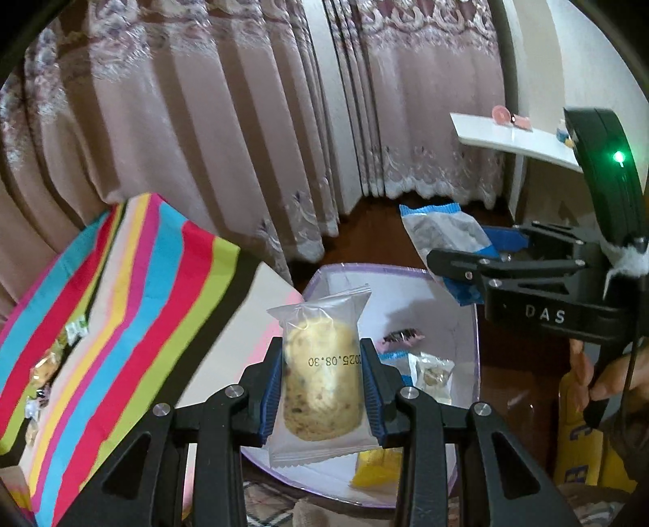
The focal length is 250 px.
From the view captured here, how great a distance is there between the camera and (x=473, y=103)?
2.994 feet

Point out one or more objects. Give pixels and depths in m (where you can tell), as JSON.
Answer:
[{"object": "lavender-rimmed tray", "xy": [471, 320], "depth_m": 0.298}, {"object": "clear-wrapped cookie packet", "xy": [322, 379]}, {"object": "striped cloth", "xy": [134, 308], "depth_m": 0.378}]

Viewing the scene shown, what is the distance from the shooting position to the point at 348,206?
1512mm

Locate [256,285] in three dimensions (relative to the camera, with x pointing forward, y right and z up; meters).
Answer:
(0.359, -0.095, -0.009)

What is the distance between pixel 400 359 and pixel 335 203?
1.136 metres

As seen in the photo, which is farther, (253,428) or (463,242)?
(463,242)

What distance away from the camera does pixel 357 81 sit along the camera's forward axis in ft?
3.633

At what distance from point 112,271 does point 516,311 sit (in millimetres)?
613

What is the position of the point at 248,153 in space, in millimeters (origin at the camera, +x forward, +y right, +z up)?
(725, -238, 415)

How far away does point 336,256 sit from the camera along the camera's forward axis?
135.6cm

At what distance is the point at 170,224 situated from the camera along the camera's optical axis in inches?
14.71

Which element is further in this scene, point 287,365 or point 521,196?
point 521,196

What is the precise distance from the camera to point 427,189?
4.819ft

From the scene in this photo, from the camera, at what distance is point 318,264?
1306mm

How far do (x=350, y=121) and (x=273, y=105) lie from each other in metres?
0.764

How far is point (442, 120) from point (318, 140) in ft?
2.504

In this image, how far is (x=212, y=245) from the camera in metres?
0.374

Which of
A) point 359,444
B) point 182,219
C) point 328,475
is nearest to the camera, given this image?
point 359,444
